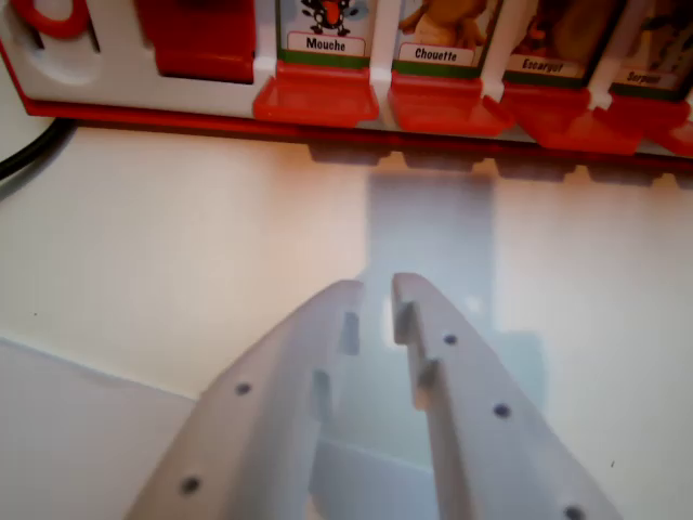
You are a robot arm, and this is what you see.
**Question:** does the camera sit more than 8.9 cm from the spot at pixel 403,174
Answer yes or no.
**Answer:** yes

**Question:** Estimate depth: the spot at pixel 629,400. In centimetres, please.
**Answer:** That's 12.6 cm.

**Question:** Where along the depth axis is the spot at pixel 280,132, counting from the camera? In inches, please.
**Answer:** Roughly 4.5 in from the viewpoint.

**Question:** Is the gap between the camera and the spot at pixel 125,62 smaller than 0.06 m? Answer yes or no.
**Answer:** no

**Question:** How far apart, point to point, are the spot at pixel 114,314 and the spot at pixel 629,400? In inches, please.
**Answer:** Roughly 6.7 in.

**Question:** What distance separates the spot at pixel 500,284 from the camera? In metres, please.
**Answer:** Its depth is about 0.125 m.

